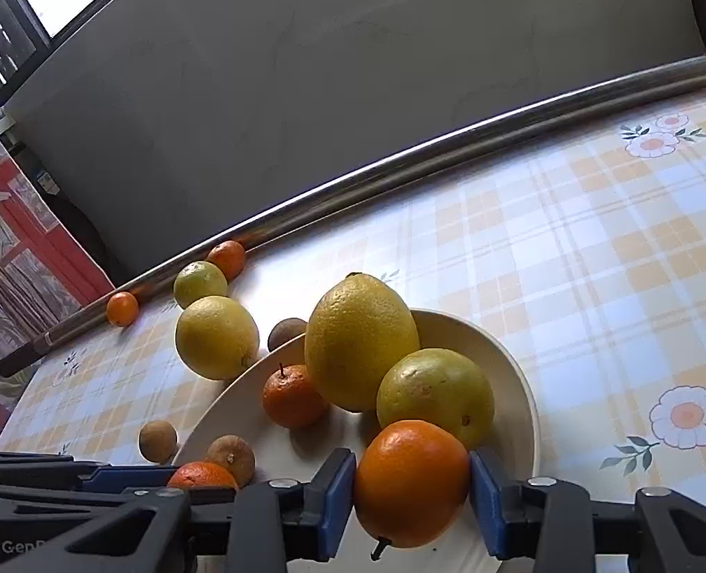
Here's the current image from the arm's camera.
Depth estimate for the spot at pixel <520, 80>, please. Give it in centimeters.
About 129.9 centimeters.
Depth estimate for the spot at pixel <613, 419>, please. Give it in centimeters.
About 18.7 centimeters.
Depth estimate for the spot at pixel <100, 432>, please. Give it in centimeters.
About 39.6 centimeters.
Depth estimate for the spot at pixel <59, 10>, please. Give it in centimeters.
About 140.7 centimeters.
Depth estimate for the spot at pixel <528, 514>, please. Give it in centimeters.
About 8.9 centimeters.
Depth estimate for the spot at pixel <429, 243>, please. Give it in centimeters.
About 35.7 centimeters.
